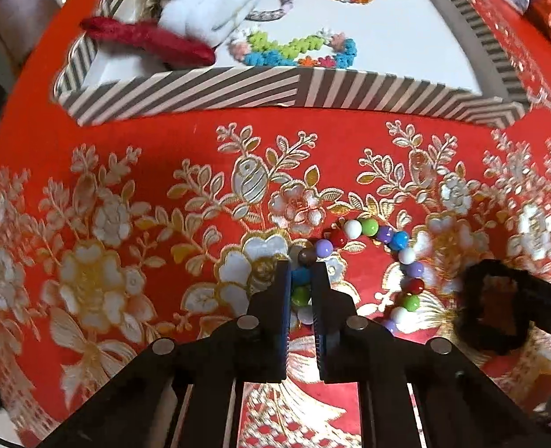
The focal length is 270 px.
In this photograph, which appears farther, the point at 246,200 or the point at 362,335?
the point at 246,200

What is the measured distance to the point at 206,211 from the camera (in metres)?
0.137

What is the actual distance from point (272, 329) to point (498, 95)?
0.240 metres

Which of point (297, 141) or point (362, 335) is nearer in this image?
point (362, 335)

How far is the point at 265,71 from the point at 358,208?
85 mm

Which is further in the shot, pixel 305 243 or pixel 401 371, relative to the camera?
pixel 305 243

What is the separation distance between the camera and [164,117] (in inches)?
5.83

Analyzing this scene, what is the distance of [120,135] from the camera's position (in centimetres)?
14.5

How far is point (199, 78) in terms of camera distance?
11.8 cm

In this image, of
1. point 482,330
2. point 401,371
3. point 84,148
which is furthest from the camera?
point 84,148

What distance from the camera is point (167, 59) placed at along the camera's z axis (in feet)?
0.415

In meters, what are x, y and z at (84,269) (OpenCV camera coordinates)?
(-0.110, 0.028, 0.128)

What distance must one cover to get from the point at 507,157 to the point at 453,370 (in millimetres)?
196

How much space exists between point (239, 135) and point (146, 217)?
0.068 m

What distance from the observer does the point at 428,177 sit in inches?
5.77

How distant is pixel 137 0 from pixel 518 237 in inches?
14.92

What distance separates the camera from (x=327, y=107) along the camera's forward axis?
153 millimetres

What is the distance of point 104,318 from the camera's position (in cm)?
12.3

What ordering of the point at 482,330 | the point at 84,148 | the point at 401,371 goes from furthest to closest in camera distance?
1. the point at 84,148
2. the point at 482,330
3. the point at 401,371

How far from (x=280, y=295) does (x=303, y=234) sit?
4.8 centimetres

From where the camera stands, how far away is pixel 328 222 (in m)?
0.139

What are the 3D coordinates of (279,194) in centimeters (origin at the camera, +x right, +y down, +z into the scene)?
(0.2, -1.5, 14.1)

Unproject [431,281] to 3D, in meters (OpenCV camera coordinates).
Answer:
(0.087, 0.034, 0.134)
